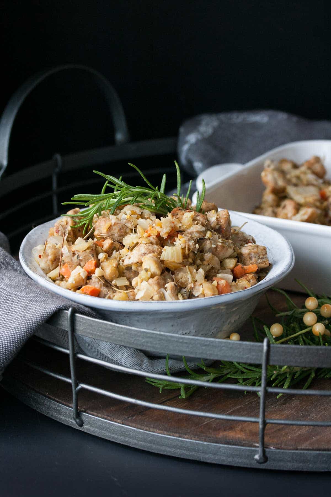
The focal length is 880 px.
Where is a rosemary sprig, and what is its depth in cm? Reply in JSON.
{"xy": [131, 197], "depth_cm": 62.0}
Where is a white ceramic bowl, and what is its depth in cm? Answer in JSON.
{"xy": [178, 311], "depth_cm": 54.6}
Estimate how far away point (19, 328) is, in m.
0.55
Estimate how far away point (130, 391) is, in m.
0.58
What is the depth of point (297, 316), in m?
0.63
